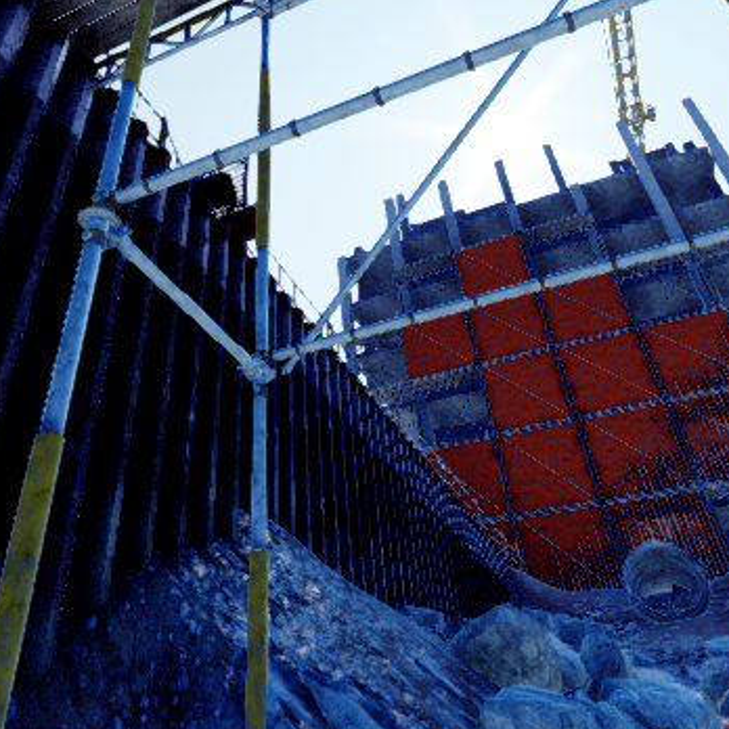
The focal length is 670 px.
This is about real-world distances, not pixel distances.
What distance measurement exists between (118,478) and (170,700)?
177cm

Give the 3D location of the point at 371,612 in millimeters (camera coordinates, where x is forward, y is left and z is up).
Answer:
(8052, -18, -2648)

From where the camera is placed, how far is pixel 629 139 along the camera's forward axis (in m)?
43.0

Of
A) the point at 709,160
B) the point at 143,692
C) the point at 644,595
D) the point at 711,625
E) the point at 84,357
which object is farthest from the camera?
the point at 709,160

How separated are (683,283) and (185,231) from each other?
1452 inches

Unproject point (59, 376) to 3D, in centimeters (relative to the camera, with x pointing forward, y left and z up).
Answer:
(232, 109, -3)

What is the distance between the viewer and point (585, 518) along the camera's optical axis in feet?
107

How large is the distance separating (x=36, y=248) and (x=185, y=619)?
328 cm

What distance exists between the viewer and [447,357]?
1517 inches

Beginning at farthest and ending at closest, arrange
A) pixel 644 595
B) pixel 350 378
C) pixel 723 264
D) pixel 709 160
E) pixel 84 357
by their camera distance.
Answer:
1. pixel 709 160
2. pixel 723 264
3. pixel 644 595
4. pixel 350 378
5. pixel 84 357

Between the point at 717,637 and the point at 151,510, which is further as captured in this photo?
the point at 717,637

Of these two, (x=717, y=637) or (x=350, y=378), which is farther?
(x=717, y=637)

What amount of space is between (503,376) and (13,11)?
33085 mm

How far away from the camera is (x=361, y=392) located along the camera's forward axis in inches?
538

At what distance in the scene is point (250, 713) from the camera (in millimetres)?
3122

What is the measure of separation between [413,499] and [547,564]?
1929 centimetres

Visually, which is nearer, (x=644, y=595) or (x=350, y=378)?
(x=350, y=378)

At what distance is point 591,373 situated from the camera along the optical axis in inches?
1389

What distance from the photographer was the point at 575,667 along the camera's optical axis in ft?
34.7

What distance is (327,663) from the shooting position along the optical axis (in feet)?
20.2

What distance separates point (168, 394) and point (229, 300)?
243 centimetres

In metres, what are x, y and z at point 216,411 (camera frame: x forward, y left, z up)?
(7.82, 1.74, -0.50)

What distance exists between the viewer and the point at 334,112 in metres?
2.45
